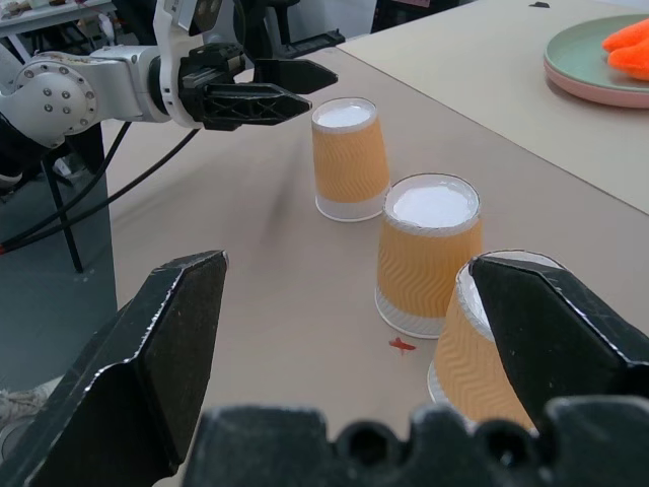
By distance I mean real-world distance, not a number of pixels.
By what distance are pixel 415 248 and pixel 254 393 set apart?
13.2 cm

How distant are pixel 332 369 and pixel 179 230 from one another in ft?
0.679

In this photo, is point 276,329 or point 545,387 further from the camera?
point 276,329

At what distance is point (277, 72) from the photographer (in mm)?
345

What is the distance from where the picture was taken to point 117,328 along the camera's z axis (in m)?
0.062

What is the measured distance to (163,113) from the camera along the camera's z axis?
0.336 metres

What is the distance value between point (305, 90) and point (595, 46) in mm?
404

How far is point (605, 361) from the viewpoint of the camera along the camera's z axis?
6.0 centimetres

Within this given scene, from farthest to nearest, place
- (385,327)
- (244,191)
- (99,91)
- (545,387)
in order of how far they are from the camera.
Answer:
1. (244,191)
2. (99,91)
3. (385,327)
4. (545,387)

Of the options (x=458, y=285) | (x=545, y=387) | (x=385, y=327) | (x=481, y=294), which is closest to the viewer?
(x=545, y=387)

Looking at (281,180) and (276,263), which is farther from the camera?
(281,180)

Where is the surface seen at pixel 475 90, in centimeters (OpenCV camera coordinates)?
(19.5, -19.1, 50.6)

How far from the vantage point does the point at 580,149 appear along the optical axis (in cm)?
38.2

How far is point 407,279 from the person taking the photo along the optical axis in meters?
0.235

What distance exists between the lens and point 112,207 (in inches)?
16.47

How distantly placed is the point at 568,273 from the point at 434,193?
16.3 centimetres

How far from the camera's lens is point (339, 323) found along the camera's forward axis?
10.91 inches

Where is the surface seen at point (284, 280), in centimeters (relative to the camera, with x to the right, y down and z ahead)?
(-2.8, 3.0, 31.2)

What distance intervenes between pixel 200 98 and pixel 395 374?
23.2cm

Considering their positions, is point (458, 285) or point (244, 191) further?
point (244, 191)

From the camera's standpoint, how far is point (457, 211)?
0.218m

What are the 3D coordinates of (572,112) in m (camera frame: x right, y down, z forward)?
(0.273, -0.141, 0.432)

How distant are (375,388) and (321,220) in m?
0.163
